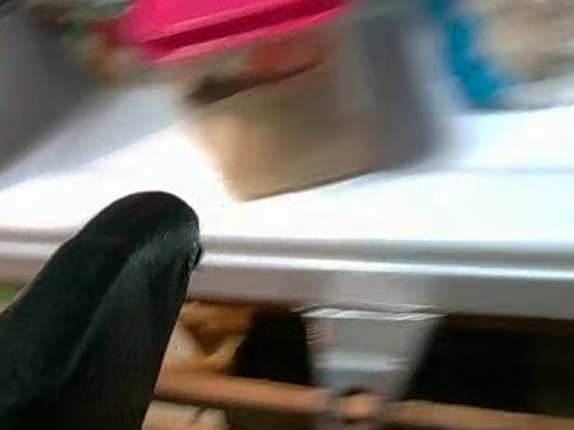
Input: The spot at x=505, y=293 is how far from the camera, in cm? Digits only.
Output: 18.8
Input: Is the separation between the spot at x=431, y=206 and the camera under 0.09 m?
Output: no
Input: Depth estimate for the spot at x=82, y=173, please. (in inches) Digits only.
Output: 10.5
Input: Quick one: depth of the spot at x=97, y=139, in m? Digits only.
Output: 0.280
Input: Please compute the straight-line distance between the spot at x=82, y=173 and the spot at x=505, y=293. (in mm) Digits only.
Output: 183
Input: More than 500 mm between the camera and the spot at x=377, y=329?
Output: no
